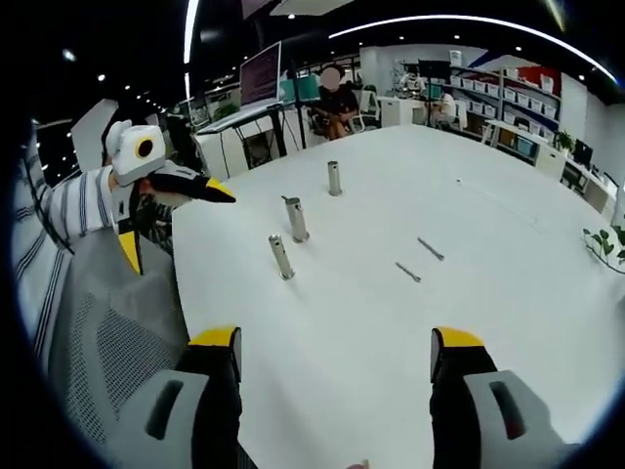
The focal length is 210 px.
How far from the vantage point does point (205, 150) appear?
1.65 m

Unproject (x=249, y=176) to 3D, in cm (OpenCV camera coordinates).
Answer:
(-21.5, -17.6, 54.1)

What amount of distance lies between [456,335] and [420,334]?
4.42 inches

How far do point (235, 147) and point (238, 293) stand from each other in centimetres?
192.1

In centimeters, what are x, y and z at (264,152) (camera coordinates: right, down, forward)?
(-77.3, -108.1, 237.4)

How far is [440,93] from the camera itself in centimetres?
259.5

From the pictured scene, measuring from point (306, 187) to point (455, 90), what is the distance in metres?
5.54

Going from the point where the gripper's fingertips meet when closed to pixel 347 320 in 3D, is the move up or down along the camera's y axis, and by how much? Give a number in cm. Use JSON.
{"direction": "down", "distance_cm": 2.4}

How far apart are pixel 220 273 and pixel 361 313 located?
0.674ft

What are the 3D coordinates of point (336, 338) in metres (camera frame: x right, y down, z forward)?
(0.011, 0.100, 0.190)

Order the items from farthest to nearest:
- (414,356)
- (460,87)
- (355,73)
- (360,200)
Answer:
(355,73) → (460,87) → (360,200) → (414,356)

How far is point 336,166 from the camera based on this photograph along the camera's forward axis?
36.1 centimetres

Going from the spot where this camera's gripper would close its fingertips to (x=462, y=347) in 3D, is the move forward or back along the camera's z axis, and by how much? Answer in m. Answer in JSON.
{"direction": "back", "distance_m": 0.054}

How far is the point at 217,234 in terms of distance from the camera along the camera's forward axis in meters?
0.35

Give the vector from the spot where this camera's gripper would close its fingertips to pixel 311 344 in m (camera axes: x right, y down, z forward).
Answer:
(-0.018, 0.044, 0.062)

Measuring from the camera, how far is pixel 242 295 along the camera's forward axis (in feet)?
0.79

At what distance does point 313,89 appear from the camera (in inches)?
59.95

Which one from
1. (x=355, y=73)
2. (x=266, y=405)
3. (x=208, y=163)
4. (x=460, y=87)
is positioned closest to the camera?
(x=266, y=405)

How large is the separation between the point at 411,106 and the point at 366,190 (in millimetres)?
3591

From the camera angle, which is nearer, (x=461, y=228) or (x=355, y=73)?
(x=461, y=228)

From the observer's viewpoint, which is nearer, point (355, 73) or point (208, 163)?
point (208, 163)

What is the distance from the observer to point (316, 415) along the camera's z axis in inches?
5.15

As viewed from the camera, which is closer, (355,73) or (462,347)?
(462,347)

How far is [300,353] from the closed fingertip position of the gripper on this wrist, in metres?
0.08

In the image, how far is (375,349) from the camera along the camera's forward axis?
0.575 ft

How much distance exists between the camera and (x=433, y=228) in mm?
295

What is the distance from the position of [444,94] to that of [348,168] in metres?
4.10
